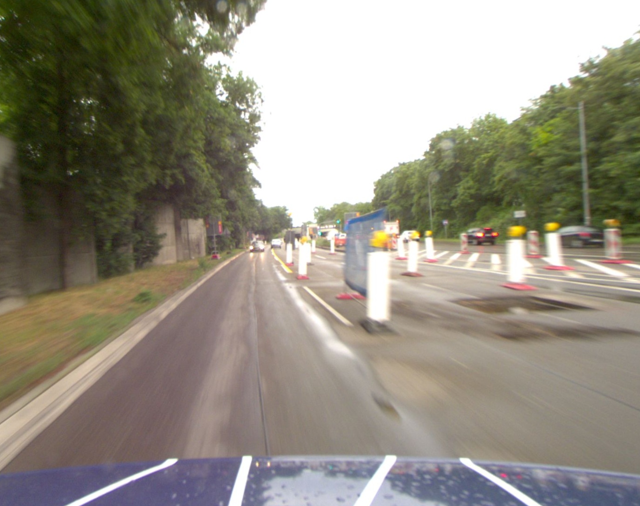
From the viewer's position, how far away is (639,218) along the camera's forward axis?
3222 centimetres

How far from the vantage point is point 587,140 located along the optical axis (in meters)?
33.8

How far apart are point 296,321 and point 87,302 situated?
574cm

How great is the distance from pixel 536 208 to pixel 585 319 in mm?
39336

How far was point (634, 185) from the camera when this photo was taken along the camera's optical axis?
31143 mm

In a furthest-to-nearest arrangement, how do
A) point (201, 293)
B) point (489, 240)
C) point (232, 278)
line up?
point (489, 240) > point (232, 278) > point (201, 293)

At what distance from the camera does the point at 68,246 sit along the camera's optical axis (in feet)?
46.0

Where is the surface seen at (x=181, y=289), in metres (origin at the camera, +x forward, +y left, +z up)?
(12.98, 4.51, -1.18)

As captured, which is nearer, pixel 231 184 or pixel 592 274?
pixel 592 274

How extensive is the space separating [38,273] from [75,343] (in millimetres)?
10316

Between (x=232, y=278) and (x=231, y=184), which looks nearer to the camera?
(x=232, y=278)

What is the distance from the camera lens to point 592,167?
34.1 meters

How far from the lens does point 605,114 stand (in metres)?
32.5

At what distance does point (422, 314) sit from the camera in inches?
367

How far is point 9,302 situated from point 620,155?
3602 centimetres

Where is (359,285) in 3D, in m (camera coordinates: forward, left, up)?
(8.80, -0.65, -0.65)

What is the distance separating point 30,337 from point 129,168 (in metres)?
11.4

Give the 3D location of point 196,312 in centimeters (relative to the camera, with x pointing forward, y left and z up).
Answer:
(978, 304, -141)

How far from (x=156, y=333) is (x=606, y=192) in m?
34.4

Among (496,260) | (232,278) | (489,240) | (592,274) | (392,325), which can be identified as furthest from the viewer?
(489,240)

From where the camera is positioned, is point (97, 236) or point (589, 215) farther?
point (589, 215)

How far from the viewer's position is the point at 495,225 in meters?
50.2

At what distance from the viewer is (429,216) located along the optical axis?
79674mm
